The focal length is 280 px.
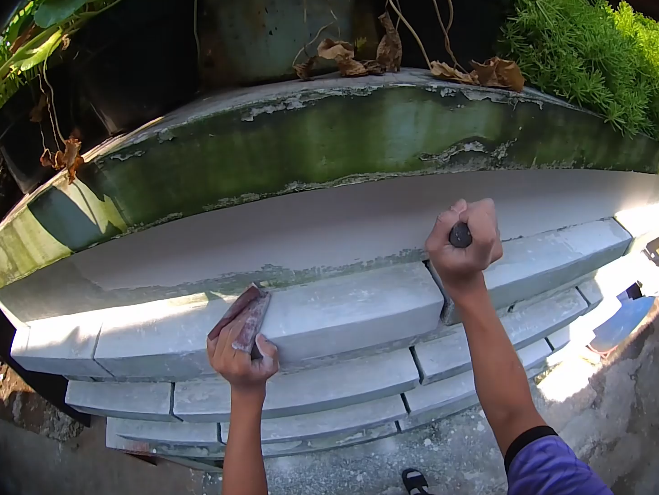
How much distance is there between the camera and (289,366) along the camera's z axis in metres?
0.566

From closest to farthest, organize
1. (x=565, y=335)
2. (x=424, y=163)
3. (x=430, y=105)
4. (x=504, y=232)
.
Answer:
(x=430, y=105)
(x=424, y=163)
(x=504, y=232)
(x=565, y=335)

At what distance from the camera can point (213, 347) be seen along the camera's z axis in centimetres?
33.1

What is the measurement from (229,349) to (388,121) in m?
0.314

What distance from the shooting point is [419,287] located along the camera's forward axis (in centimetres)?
37.8

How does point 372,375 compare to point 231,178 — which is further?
point 372,375

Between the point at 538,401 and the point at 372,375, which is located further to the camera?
the point at 538,401

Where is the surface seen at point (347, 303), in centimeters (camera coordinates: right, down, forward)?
(2.4, 7.6, 37.4)

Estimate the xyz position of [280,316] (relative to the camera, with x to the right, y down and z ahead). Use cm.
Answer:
(-6.9, 9.3, 37.0)

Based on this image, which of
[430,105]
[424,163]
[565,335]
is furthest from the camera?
[565,335]

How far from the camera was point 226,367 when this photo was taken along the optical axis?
1.017 ft

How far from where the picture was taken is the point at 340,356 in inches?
22.51

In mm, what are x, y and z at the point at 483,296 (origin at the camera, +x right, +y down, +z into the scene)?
(192, 61, 306)

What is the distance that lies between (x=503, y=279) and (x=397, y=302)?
17.9 cm

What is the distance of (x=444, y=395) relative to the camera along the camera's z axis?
735 millimetres

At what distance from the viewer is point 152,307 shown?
39.9cm

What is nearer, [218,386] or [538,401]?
[218,386]

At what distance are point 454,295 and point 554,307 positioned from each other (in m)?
0.577

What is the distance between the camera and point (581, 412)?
95.0cm

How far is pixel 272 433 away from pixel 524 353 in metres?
0.891

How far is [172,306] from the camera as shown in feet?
1.303

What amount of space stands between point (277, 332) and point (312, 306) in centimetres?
6.1

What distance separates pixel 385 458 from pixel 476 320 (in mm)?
1325
